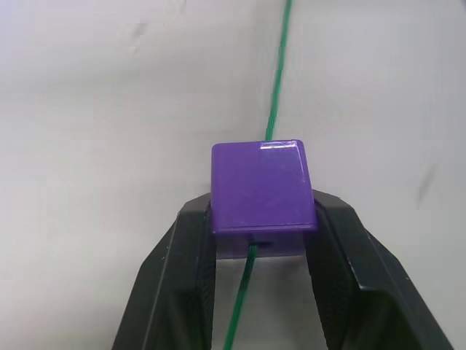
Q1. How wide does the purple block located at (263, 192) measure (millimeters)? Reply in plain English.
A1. For the purple block located at (263, 192), the width is 28 millimeters.

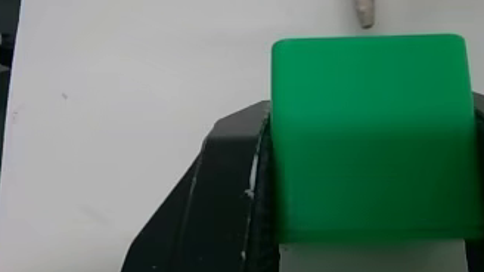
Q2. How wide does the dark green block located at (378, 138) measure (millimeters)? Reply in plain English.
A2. For the dark green block located at (378, 138), the width is 27 millimeters.

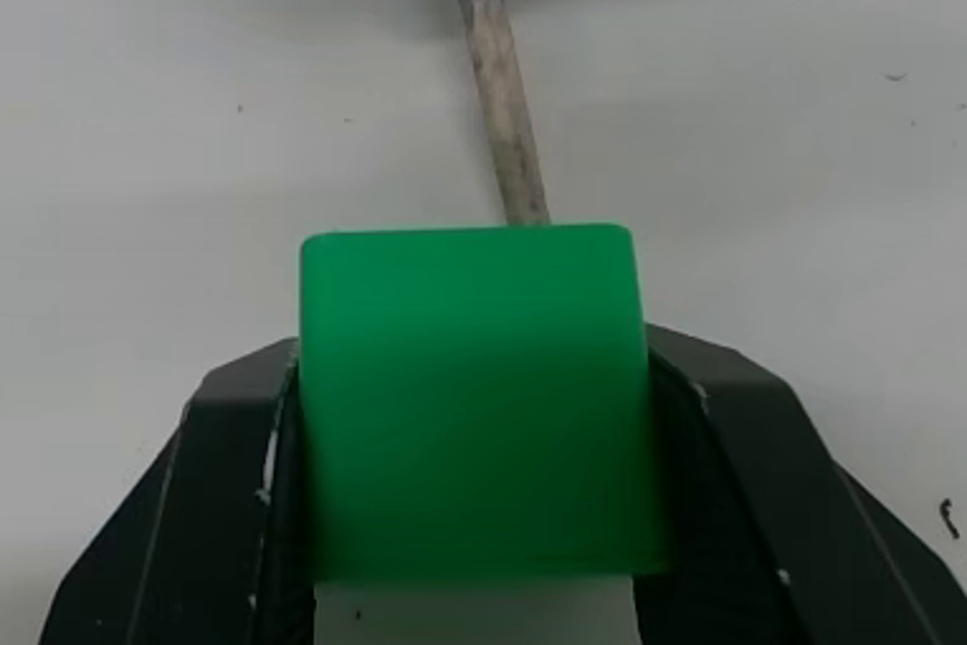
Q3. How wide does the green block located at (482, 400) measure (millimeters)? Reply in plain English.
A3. For the green block located at (482, 400), the width is 27 millimeters.

